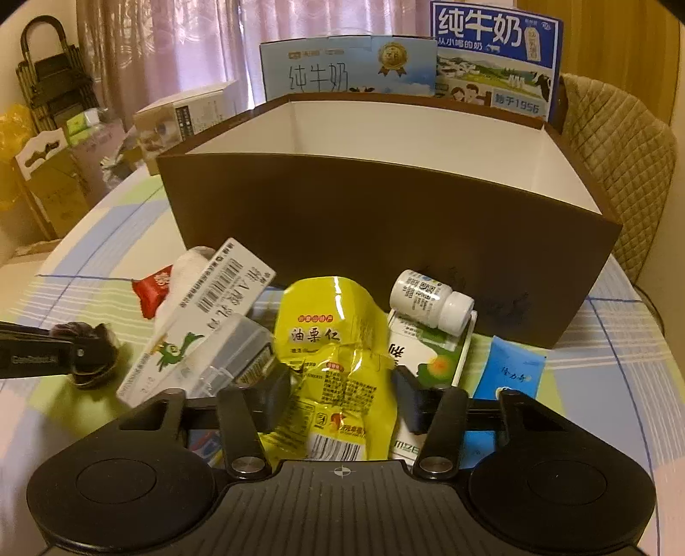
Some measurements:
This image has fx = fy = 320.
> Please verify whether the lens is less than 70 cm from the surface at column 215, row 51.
Nope.
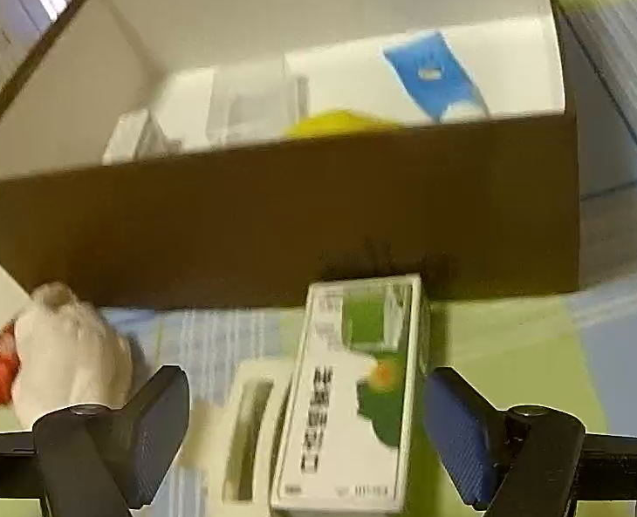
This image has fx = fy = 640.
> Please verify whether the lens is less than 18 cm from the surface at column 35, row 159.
Nope.
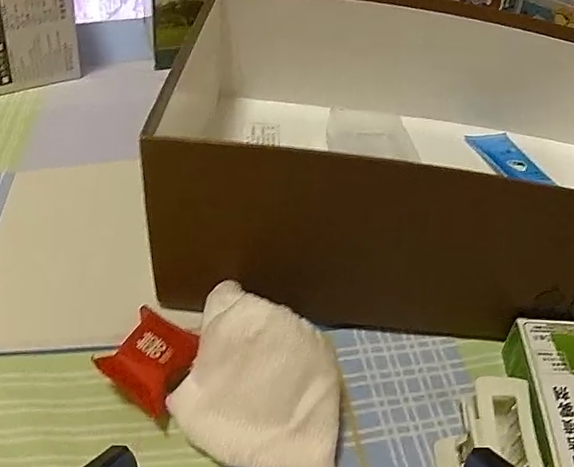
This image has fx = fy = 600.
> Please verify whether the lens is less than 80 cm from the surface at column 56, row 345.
Yep.
